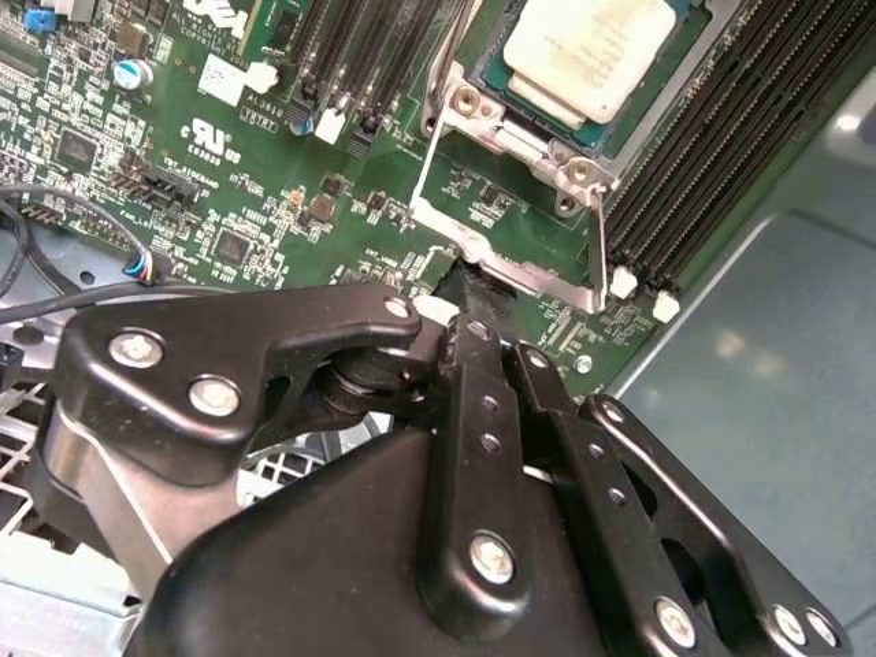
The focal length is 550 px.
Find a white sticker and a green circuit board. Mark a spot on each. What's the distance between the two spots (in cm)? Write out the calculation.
White sticker: at (223, 81), depth: about 17.5 cm
Green circuit board: at (260, 174), depth: about 18.9 cm
Difference across the image: about 2.8 cm
Depth difference = 18.9 - 17.5 = 1.4 cm
Straight-line distance = sqrt(difference across the image^2 + depth difference^2) = sqrt(2.8^2 + 1.4^2) = 3.1 cm
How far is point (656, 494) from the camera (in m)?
0.10
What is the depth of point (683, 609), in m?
0.07
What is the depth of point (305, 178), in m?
0.19
